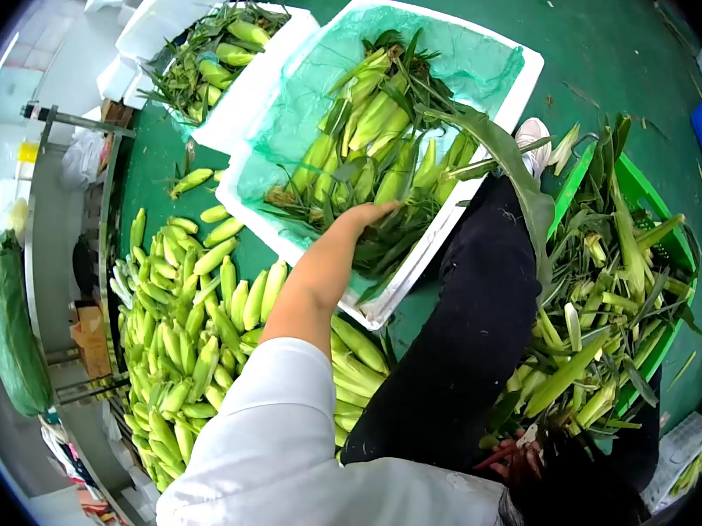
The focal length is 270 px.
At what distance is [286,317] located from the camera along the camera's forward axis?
0.942 feet

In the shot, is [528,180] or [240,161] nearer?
[528,180]

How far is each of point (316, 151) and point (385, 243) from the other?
0.965 ft

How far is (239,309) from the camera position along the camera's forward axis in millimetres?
851

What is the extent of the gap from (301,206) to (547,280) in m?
0.572

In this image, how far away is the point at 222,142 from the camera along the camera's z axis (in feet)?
1.707

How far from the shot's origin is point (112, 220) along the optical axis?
1556 mm

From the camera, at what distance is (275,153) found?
0.569m

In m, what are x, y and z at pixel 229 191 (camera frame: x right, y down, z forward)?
(-0.258, -0.151, 0.515)

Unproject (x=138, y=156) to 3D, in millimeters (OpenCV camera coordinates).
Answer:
(-1332, -662, 1199)

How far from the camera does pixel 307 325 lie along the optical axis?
29.6cm

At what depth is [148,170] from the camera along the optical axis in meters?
1.148

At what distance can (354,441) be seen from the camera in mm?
353

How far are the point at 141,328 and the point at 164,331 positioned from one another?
27.5cm

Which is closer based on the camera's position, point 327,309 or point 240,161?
point 327,309

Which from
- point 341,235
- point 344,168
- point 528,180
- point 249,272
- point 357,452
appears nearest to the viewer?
point 528,180

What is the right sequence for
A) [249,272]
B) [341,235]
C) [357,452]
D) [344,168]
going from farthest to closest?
1. [249,272]
2. [344,168]
3. [341,235]
4. [357,452]

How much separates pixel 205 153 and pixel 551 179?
127.5cm

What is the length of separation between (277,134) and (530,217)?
0.519 metres

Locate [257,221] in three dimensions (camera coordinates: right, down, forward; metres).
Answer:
(-0.179, -0.080, 0.493)

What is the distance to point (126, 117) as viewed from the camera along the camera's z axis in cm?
127.4

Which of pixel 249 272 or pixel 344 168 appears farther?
pixel 249 272

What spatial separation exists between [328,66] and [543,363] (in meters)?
0.755
